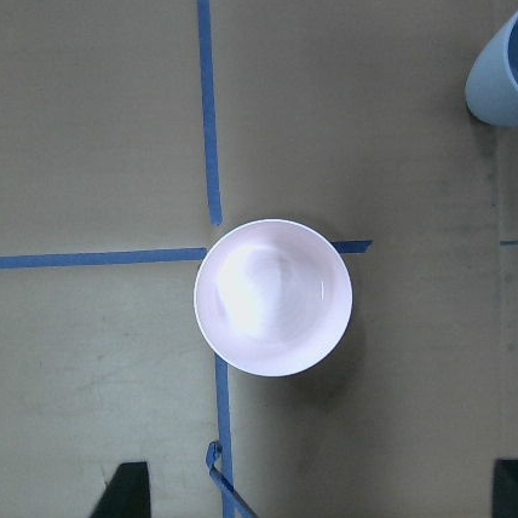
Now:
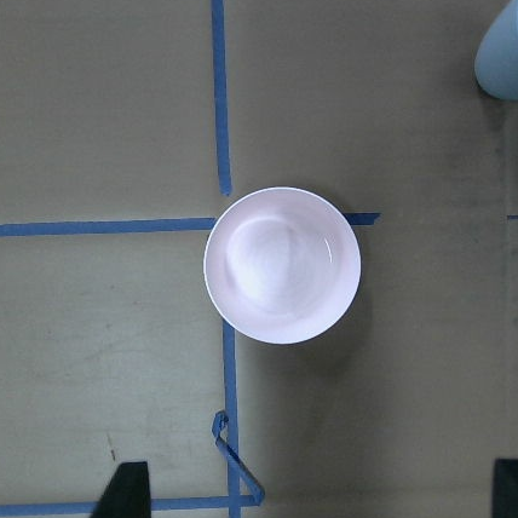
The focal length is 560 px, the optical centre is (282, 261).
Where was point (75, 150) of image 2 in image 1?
[64, 182]
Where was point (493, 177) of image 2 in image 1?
[485, 203]
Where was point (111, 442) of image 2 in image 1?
[105, 473]
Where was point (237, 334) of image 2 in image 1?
[229, 365]
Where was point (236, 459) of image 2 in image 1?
[230, 489]
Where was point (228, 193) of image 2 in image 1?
[218, 222]
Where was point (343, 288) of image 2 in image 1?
[334, 318]
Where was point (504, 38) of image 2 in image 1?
[492, 68]
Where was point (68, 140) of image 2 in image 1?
[57, 172]
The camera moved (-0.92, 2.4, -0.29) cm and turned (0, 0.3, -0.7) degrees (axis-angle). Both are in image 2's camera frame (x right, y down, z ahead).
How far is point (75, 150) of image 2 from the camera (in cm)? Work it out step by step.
Same point in image 1: (64, 182)
Lens distortion: small
With the camera's turn undone = (64, 182) rotated by (0, -0.3, 0.7) degrees = (62, 179)
Parallax in y = 179 - 150 = 29 px
Pixels from centre = 179 - 261 = -82 px
Depth = (focal length * move down - pixels from centre * move ahead) / parallax = (560 * 2.4 - (-82) * (-0.29)) / 29 = (1344 - 23.78) / 29 = 1320.22 / 29 = 45.5 cm
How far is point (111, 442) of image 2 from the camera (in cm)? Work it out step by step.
Same point in image 1: (105, 473)
Lens distortion: small
With the camera's turn undone = (105, 473) rotated by (0, -0.3, 0.7) degrees = (99, 471)
Parallax in y = 471 - 442 = 29 px
Pixels from centre = 471 - 261 = 210 px
Depth = (focal length * move down - pixels from centre * move ahead) / parallax = (560 * 2.4 - 210 * (-0.29)) / 29 = (1344 - (-60.9)) / 29 = 1404.9 / 29 = 48.4 cm
